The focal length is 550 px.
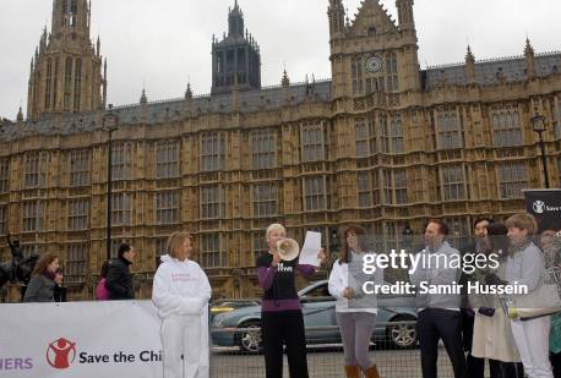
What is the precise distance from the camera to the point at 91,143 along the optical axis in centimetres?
4112

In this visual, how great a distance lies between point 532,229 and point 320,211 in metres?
28.7

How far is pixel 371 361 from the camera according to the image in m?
6.54

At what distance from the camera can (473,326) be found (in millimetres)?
7415

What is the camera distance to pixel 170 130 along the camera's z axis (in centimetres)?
3977

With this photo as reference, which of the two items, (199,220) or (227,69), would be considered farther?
(227,69)

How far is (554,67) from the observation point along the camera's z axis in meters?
35.4

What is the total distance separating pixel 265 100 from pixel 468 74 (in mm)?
14218

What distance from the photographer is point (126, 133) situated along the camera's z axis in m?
40.3

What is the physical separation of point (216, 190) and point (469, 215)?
1636cm

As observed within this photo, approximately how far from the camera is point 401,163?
1351 inches

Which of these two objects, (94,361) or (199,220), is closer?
(94,361)

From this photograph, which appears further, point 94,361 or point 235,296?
point 235,296

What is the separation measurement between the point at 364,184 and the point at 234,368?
25638mm

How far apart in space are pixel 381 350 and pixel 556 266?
5.36 metres

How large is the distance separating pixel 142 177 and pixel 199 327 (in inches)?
1325

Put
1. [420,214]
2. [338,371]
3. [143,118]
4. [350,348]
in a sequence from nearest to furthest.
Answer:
1. [350,348]
2. [338,371]
3. [420,214]
4. [143,118]

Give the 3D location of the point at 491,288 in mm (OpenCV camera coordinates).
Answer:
(2497, 1172, 6515)

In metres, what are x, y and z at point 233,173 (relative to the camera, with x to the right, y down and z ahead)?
(-3.19, -1.08, 37.22)

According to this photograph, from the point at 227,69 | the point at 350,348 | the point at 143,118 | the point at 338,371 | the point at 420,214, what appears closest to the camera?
the point at 350,348

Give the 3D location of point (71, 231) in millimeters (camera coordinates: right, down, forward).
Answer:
(-15284, 3134, 40319)

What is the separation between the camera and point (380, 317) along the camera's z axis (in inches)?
523

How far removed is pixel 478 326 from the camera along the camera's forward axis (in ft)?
22.2
